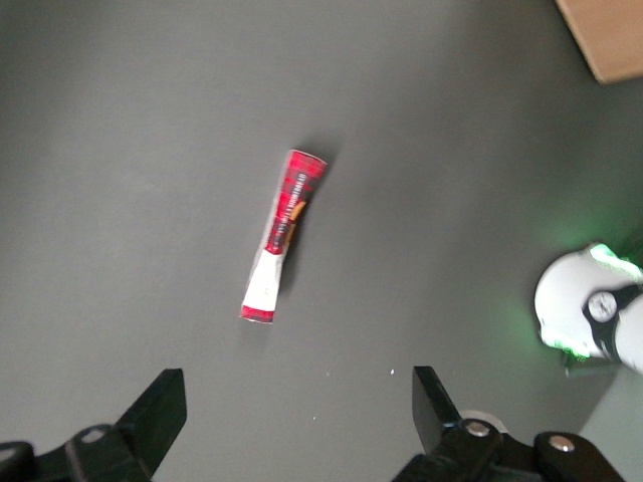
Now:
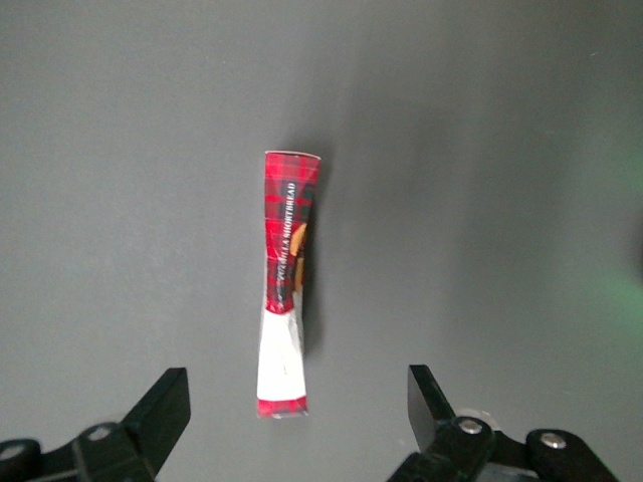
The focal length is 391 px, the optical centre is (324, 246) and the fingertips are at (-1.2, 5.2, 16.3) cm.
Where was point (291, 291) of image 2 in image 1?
[283, 243]
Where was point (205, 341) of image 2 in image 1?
[210, 264]
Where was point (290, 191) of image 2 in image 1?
[300, 179]
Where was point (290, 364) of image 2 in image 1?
[271, 288]
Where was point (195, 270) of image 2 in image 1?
[218, 213]
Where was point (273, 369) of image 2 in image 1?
[259, 288]
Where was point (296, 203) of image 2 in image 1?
[303, 187]
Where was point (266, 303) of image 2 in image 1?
[265, 245]
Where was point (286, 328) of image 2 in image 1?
[274, 264]
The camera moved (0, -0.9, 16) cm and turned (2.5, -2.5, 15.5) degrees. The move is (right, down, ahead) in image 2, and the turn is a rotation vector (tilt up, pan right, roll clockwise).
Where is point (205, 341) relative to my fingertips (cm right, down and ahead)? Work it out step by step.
In image 1: (210, 264)
Lens distortion: small
Without the rotation = (210, 264) rotated by (-2.5, 2.5, -15.5) degrees = (239, 308)
Disparity in x = 239 - 205 = 34 px
Pixels from centre = 239 - 324 = -85 px
Depth = (focal length * move right - pixels from centre * move ahead) / disparity = (391 * 0 - (-85) * 16) / 34 = (0 - (-1360)) / 34 = 1360 / 34 = 40.0 cm
Right of the camera: about -12.3 cm
Down from the camera: about 9.8 cm
From the fingertips = (right, down, depth) - fingertips = (-12.3, 9.8, 40.0) - (-1.2, 5.2, 16.3) = (-11.1, 4.6, 23.7) cm
Between the fingers? no
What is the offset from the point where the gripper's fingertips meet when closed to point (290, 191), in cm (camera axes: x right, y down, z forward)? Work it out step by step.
In image 1: (300, 179)
Lens distortion: small, but the point shifts too little to triangulate reliably
Depth by eye: about 28.1 cm
Right of the camera = (x - centre x) * depth / focal length = (290 - 324) * 28.1 / 391 = -2.4 cm
Down from the camera = (y - centre y) * depth / focal length = (191 - 246) * 28.1 / 391 = -4.0 cm
From the fingertips = (right, down, depth) - fingertips = (-2.4, -4.0, 28.1) - (-1.2, 5.2, 16.3) = (-1.2, -9.2, 11.8) cm
Between the fingers? no
